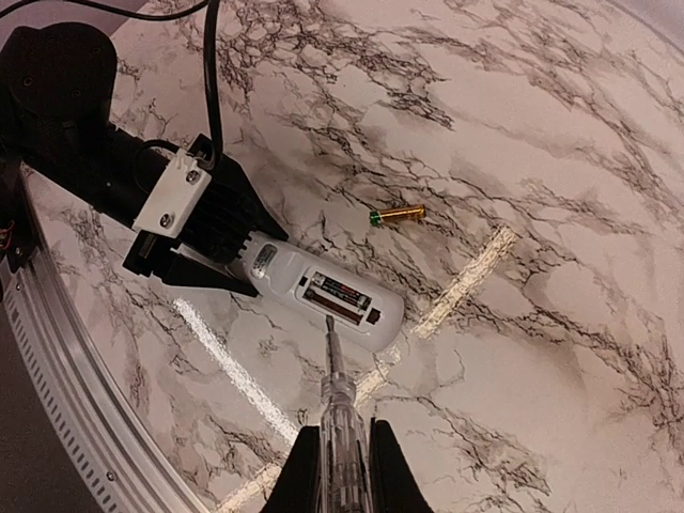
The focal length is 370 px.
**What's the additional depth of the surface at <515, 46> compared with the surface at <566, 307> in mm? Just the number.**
63

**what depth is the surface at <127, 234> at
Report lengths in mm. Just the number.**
337

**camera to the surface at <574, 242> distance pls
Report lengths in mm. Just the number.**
248

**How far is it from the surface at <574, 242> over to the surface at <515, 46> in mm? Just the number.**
208

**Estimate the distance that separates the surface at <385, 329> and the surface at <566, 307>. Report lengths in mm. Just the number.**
142

